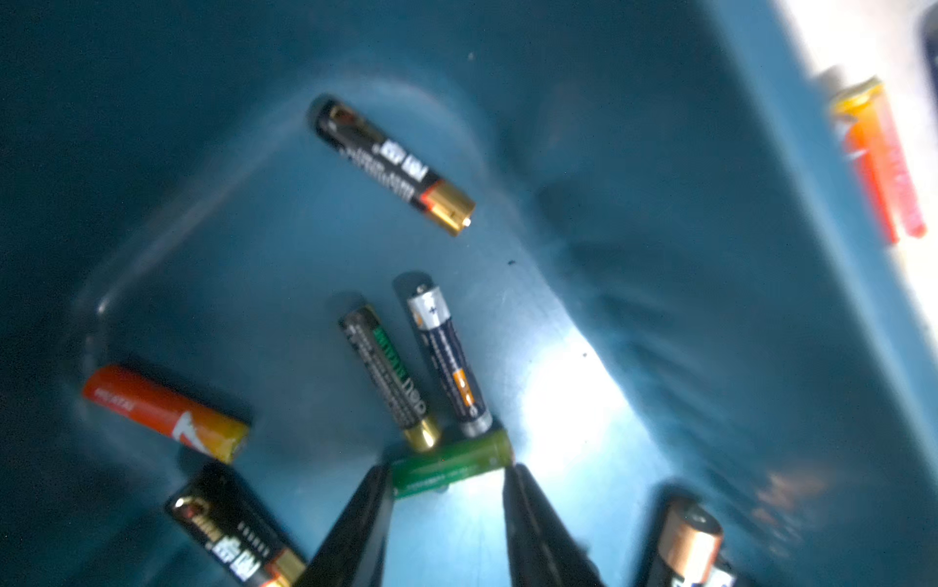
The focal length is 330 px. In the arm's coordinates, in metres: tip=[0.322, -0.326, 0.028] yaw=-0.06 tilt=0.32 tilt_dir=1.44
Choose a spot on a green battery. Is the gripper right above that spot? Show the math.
Green battery: at (480, 455)
Spot straight below the gripper: (457, 479)
Gap right in the image: about 0.007 m
Gap up in the image: about 0.006 m
Image right, in the arm's axes = (cos(yaw), sin(yaw)) = (cos(-0.06), sin(-0.06)) = (0.998, -0.060)
Image up, in the arm's axes = (-sin(yaw), cos(yaw)) = (0.060, 0.998)
Move = gap right * image right + gap up * image up = 0.007 * (0.998, -0.060) + 0.006 * (0.060, 0.998) = (0.007, 0.006) m
New position = tip + move = (0.322, -0.326) + (0.007, 0.006) = (0.329, -0.320) m
Length of the move = sqrt(0.007^2 + 0.006^2) = 0.009 m
Lined up (within 0.02 m)? 0.009 < 0.02, so yes
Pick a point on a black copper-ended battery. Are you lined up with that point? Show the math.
Black copper-ended battery: at (392, 166)
Spot straight below the gripper: (457, 479)
Gap right in the image: about -0.016 m
Gap up in the image: about 0.082 m
Image right, in the arm's axes = (cos(yaw), sin(yaw)) = (cos(-0.06), sin(-0.06)) = (0.998, -0.060)
Image up, in the arm's axes = (-sin(yaw), cos(yaw)) = (0.060, 0.998)
Move = gap right * image right + gap up * image up = -0.016 * (0.998, -0.060) + 0.082 * (0.060, 0.998) = (-0.011, 0.083) m
New position = tip + move = (0.322, -0.326) + (-0.011, 0.083) = (0.311, -0.243) m
Length of the move = sqrt((-0.011)^2 + 0.083^2) = 0.084 m
Lined up (within 0.02 m)? 0.084 >= 0.02, so no
